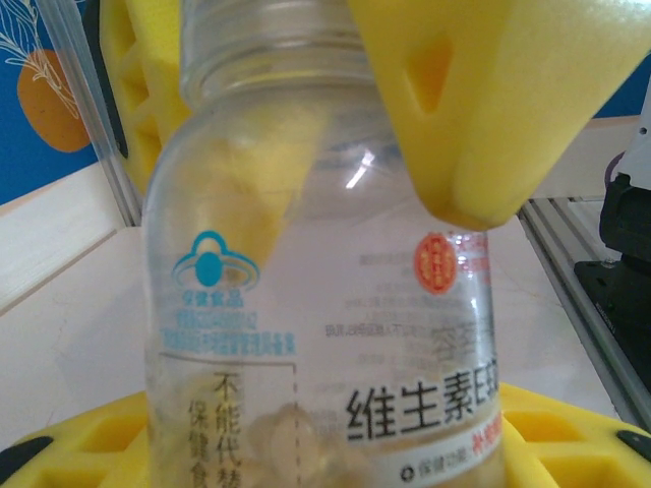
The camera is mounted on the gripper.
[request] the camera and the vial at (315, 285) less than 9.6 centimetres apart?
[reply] Yep
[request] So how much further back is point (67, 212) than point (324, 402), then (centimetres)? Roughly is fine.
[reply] 62
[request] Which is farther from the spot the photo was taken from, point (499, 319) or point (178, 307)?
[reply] point (499, 319)
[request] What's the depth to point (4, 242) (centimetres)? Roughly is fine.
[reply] 57
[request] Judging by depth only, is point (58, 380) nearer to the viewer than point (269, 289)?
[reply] Nope
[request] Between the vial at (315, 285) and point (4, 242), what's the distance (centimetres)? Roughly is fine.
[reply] 69
